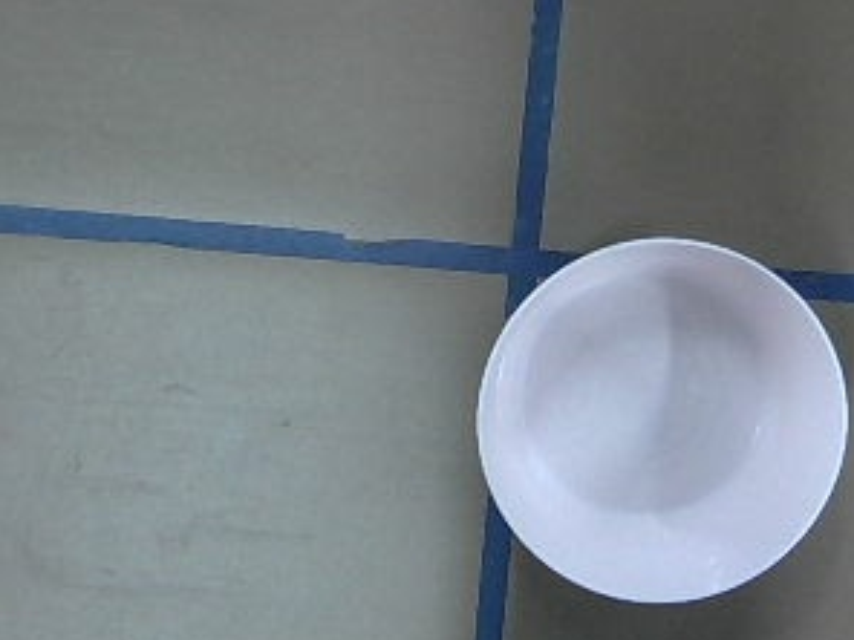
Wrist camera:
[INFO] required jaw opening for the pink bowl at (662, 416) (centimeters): 12
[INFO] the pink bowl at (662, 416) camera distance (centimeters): 47
